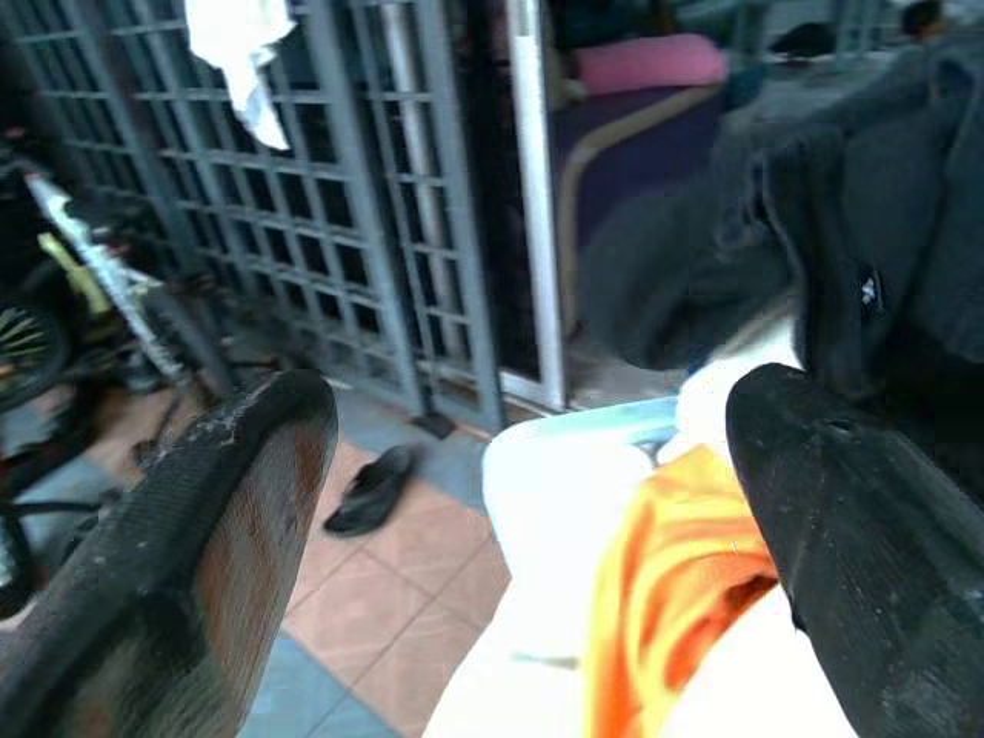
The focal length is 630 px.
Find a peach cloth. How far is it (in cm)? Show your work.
Position in the image: (688, 565)
Opposite edges: (604, 558), (713, 643)
Size in the image = sqrt((713 - 604)**2 + (643 - 558)**2) = 138 px
Real size ~ 4.9 cm
Distance = focal length * real size / size in the image = 630 * 4.9 / 138 = 22.4 cm
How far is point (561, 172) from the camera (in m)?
1.223
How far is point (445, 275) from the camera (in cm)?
112.9
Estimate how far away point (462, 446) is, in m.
1.249
